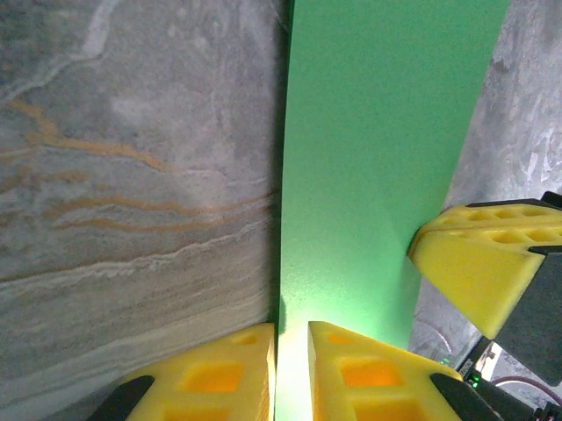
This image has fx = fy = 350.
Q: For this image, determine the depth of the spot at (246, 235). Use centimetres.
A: 7.4 cm.
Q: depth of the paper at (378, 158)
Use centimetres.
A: 9.8 cm.
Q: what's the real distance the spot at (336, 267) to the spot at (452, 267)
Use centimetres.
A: 5.3 cm.
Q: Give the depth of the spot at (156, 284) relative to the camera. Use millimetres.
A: 62 mm.
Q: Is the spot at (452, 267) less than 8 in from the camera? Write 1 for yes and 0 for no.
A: 1
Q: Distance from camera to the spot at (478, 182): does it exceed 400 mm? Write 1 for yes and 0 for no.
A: 0
